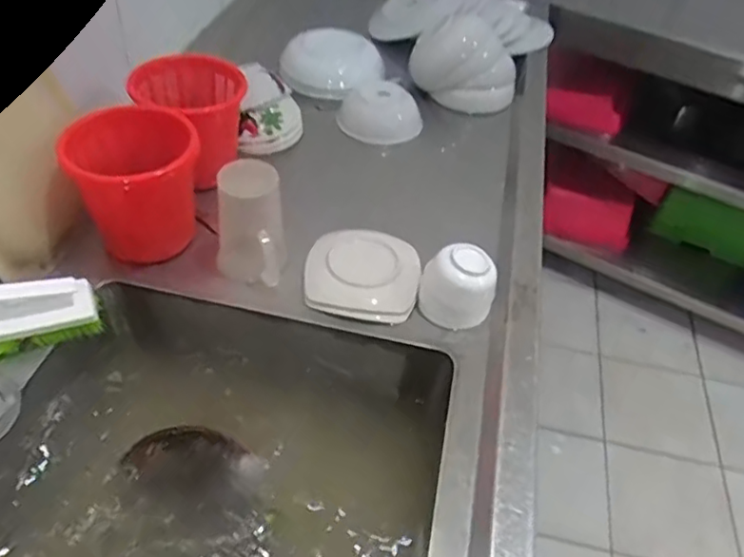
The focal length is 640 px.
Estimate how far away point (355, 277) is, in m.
0.807
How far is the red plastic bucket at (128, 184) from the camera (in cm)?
81.9
